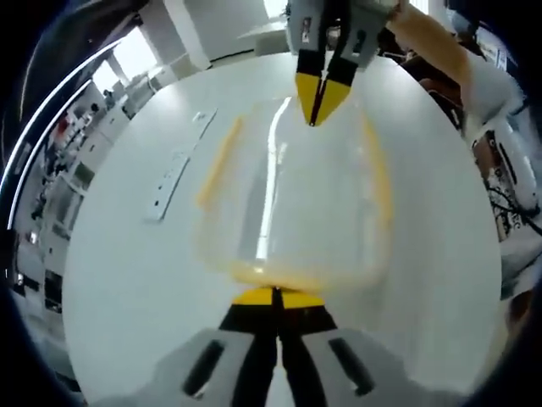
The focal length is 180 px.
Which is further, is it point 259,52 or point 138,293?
point 259,52

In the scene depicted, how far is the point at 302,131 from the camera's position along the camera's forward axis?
0.875 feet

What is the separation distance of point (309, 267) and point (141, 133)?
2.052ft

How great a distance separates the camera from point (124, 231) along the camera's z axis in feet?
0.811

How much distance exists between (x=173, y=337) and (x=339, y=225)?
25.0 cm

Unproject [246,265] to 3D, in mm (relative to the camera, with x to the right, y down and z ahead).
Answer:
(-30, 67, 184)

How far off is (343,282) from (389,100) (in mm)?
373

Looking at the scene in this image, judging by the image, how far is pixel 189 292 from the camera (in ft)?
0.586

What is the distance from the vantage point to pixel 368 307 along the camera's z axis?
5.41 inches

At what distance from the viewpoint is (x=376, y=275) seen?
15.1 cm

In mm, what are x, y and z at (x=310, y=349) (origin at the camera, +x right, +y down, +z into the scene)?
(12, 50, 45)

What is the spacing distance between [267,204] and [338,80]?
0.156m

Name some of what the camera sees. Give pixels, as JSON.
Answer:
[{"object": "clear storage box", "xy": [288, 195]}, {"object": "white round table", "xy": [127, 280]}]

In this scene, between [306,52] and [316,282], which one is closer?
[306,52]

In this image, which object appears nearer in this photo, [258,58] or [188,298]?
[188,298]

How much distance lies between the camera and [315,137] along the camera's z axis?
255 millimetres

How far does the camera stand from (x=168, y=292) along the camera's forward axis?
181 mm

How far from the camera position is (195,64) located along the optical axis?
9.406 ft
